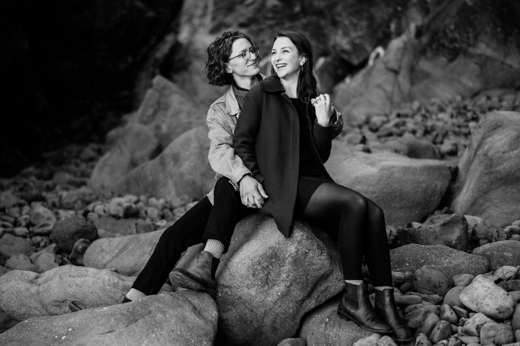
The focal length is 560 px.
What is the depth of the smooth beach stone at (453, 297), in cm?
363.7
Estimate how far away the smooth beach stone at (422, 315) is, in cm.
345.5
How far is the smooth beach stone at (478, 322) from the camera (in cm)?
327.7
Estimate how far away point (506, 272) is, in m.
3.82
